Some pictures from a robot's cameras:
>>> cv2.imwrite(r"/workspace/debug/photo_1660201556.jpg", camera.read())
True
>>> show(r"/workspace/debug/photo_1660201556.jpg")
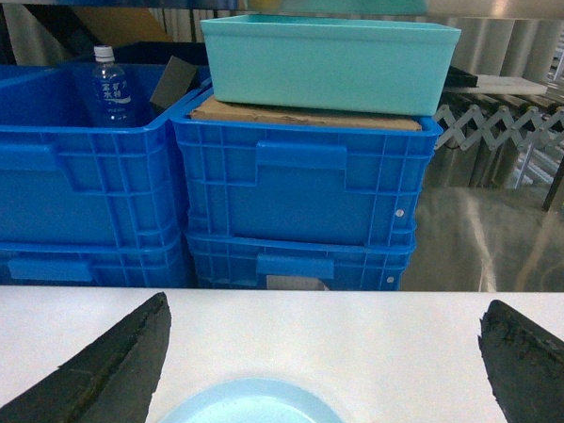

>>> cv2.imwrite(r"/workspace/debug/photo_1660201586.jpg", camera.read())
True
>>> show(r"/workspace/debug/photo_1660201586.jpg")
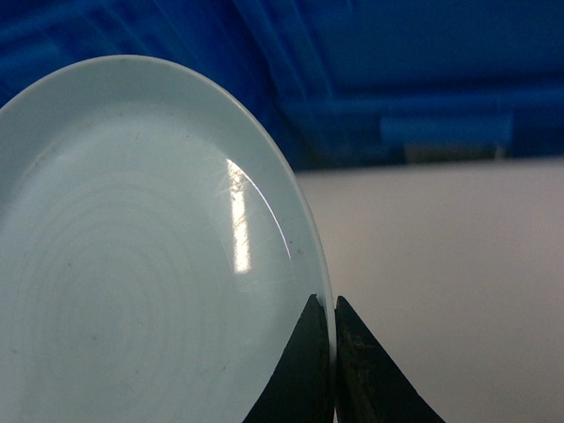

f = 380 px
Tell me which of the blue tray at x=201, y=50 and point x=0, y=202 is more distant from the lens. the blue tray at x=201, y=50
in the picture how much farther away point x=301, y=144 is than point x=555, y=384 23.9 centimetres
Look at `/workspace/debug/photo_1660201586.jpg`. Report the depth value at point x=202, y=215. 12.2 centimetres
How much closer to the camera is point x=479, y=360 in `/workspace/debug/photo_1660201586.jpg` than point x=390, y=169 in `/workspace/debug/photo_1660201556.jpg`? 21.9 centimetres
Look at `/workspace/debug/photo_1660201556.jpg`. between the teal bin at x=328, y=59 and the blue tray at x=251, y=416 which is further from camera the teal bin
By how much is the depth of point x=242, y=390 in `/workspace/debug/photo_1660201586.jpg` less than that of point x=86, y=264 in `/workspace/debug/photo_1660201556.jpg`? 38.0 centimetres
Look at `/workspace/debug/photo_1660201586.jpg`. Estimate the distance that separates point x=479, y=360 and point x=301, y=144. 29.7 centimetres
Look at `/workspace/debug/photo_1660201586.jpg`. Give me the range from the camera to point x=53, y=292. 14.2 centimetres
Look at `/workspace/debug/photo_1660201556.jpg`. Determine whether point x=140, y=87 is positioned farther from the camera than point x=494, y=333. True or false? true
